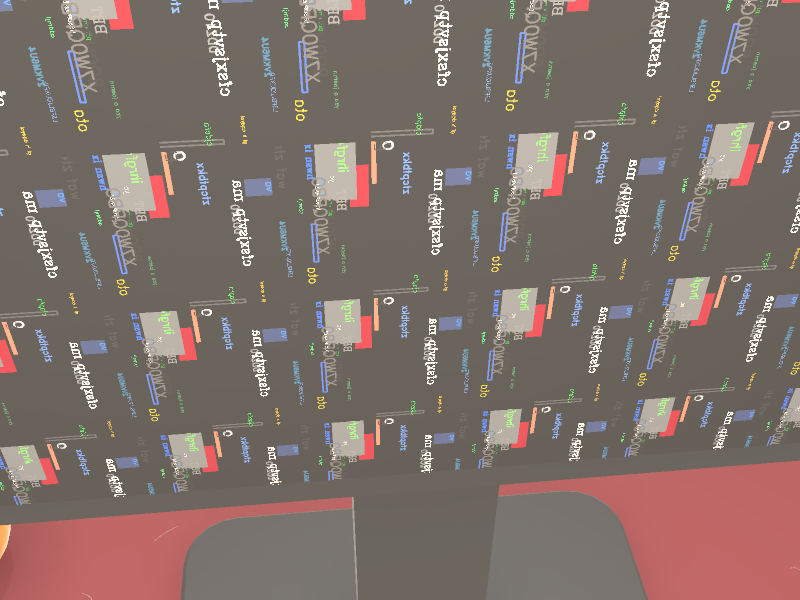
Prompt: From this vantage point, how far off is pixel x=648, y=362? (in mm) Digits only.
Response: 303

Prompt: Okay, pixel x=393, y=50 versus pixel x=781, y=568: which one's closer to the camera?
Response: pixel x=393, y=50

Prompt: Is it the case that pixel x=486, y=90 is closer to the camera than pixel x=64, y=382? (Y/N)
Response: Y

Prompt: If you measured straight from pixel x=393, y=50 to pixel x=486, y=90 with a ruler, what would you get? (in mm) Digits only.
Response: 26

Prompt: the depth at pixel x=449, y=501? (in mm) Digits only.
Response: 357

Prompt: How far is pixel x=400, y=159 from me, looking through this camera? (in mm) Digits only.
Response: 243

